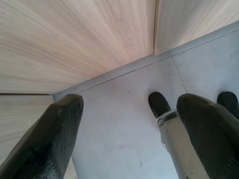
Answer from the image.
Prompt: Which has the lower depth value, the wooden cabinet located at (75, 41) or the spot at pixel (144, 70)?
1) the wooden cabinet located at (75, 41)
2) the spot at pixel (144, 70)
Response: 1

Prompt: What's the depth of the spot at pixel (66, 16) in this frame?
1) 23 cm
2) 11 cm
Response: 1

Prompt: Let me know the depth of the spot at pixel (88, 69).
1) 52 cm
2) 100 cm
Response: 1

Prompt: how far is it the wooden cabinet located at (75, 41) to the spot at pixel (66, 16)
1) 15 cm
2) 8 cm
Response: 2

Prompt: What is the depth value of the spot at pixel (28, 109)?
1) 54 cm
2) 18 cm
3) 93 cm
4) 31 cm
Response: 1

